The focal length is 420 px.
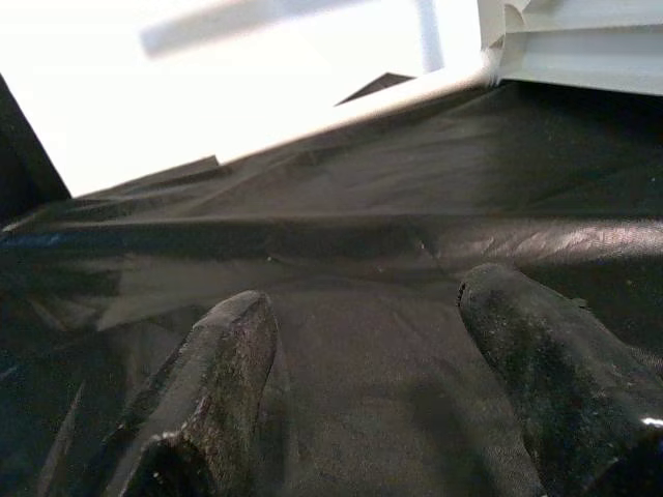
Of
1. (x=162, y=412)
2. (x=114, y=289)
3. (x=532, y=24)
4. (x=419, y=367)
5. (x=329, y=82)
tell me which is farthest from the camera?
(x=329, y=82)

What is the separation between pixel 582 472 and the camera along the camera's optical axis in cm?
6.3

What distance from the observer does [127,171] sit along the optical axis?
49.8 centimetres

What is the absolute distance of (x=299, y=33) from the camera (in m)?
0.510

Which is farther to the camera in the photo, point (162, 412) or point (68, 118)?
point (68, 118)

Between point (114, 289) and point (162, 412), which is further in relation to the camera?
point (114, 289)

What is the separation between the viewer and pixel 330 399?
183 millimetres

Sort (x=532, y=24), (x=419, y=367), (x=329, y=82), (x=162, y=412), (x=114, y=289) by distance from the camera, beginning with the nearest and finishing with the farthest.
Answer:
(x=162, y=412)
(x=419, y=367)
(x=114, y=289)
(x=532, y=24)
(x=329, y=82)

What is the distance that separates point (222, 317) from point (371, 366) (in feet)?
0.414

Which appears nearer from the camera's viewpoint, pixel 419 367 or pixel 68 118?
pixel 419 367

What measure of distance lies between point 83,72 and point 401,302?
0.455 meters

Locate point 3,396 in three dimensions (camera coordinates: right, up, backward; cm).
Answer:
(-17.8, -7.9, -22.4)

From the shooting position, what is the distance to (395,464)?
15.2cm

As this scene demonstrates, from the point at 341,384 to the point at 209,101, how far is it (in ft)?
1.388

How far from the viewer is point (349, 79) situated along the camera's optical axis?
536 mm

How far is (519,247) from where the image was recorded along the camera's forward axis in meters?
0.222

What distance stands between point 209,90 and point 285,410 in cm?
43.1

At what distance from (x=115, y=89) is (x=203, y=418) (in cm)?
52.0

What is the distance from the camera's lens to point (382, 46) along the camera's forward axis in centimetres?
53.5

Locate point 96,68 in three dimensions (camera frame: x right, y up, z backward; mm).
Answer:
(-268, 201, -467)

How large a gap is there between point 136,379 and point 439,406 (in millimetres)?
153

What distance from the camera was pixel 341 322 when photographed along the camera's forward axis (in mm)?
224

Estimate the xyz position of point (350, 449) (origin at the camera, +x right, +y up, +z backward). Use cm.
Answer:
(0.5, -7.7, -16.0)
